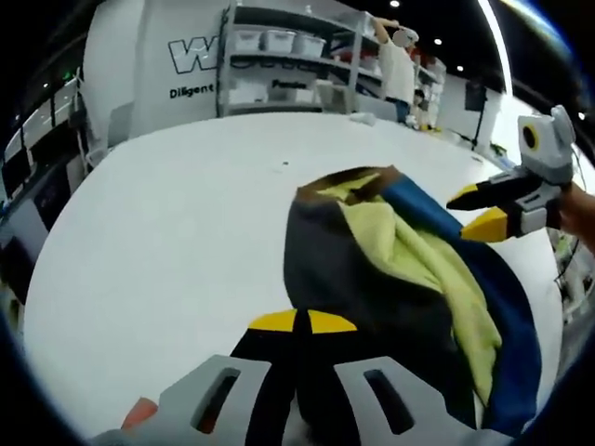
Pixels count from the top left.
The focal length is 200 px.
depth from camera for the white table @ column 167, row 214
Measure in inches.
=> Its depth is about 7.5 inches.
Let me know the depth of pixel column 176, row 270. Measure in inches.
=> Around 5.4 inches.
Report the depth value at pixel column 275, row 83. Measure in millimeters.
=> Approximately 2075 millimeters.
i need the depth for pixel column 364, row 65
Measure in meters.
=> About 2.021 meters from the camera.
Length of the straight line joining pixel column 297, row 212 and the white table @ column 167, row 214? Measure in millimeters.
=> Roughly 151 millimeters in a straight line.
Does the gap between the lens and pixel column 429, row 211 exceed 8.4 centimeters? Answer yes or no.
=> yes
